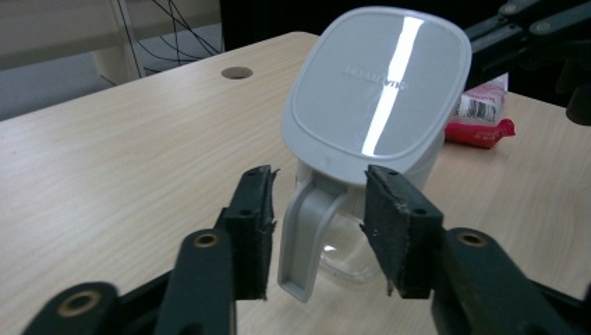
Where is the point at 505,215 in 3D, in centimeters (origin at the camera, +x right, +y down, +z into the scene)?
(18.5, 4.2, 26.4)

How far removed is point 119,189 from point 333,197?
0.696 ft

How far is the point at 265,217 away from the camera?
0.278 feet

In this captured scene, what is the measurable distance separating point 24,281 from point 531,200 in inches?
16.18

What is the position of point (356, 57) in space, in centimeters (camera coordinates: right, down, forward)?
(3.2, -5.7, 15.8)

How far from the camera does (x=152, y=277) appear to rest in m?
0.205

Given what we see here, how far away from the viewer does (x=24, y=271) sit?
20.3 cm

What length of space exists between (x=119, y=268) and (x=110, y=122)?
0.679 ft

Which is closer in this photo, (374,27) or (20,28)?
(374,27)

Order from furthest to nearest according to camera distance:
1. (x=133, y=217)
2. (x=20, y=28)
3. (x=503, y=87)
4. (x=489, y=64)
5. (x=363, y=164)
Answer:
1. (x=20, y=28)
2. (x=503, y=87)
3. (x=133, y=217)
4. (x=489, y=64)
5. (x=363, y=164)

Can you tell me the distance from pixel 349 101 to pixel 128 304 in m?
0.123

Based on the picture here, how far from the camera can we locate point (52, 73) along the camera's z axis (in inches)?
72.33

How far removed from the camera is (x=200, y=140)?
12.90 inches

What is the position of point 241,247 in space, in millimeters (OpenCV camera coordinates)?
(-14, 21, 78)

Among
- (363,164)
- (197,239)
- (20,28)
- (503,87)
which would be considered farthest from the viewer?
(20,28)

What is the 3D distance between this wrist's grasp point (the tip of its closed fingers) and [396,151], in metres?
0.041

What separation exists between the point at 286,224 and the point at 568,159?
0.362m

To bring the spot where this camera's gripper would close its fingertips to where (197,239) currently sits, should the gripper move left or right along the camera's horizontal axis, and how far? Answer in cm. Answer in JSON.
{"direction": "left", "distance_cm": 3.3}

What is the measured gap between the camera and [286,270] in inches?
6.63

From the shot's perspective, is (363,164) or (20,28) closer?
(363,164)

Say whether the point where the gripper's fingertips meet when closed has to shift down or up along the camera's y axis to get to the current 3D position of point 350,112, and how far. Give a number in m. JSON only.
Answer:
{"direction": "up", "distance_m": 0.035}

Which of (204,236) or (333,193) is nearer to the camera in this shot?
(204,236)

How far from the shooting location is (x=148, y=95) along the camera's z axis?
0.401 metres

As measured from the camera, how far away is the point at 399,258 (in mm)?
75

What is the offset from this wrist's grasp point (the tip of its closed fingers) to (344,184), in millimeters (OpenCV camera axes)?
(13, 1, 27)

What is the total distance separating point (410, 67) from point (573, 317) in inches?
4.74

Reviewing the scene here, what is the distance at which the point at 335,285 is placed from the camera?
0.677 feet
